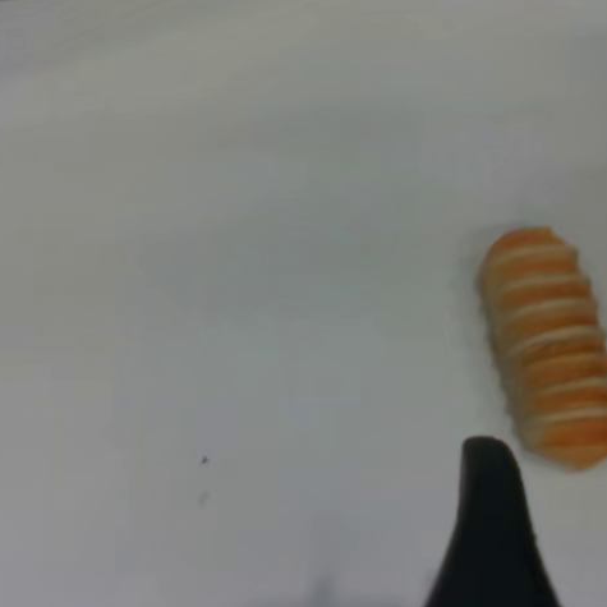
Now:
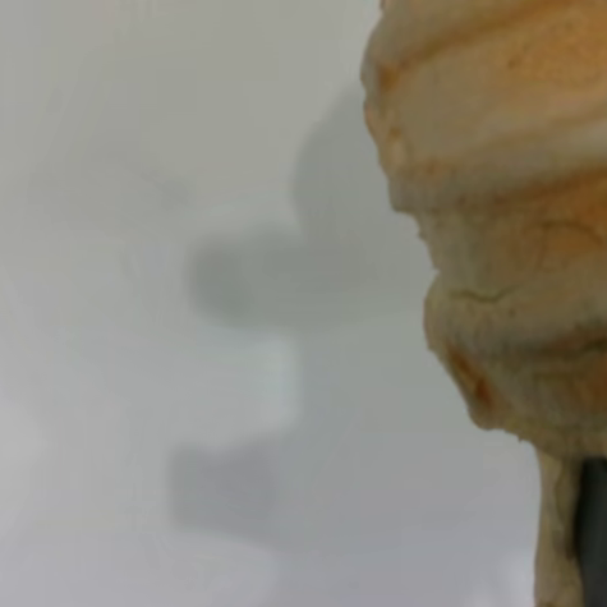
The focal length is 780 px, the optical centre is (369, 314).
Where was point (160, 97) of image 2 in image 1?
[391, 185]
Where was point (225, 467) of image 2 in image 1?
[399, 362]
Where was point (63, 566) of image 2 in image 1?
[308, 400]
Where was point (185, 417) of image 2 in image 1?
[382, 334]
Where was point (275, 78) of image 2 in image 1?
[448, 182]
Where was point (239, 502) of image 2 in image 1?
[404, 381]
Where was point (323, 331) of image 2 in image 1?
[458, 301]
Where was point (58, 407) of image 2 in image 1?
[319, 320]
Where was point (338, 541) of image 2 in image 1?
[455, 410]
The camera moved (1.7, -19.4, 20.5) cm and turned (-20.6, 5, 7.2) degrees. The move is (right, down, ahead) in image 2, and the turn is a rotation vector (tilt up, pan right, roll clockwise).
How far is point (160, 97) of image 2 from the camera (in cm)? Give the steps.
Match in image 1: (391, 185)
Lens distortion: small
With the camera's turn undone = (391, 185) rotated by (20.6, -5, -7.2) degrees = (282, -134)
Shift in y = -134 - 97 = -231 px
Pixels from centre = -134 - 314 = -448 px
Depth = (focal length * move down - pixels from centre * move ahead) / shift = (780 * (-19.4) - (-448) * 20.5) / (-231) = (-15132 - (-9184)) / (-231) = -5948 / (-231) = 25.7 cm
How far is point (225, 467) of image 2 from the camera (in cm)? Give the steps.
Match in image 1: (399, 362)
Lens distortion: small
With the camera's turn undone = (399, 362) rotated by (20.6, -5, -7.2) degrees = (318, 75)
Shift in y = 75 - 467 = -392 px
Pixels from centre = 75 - 314 = -239 px
Depth = (focal length * move down - pixels from centre * move ahead) / shift = (780 * (-19.4) - (-239) * 20.5) / (-392) = (-15132 - (-4899.5)) / (-392) = -10232.5 / (-392) = 26.1 cm
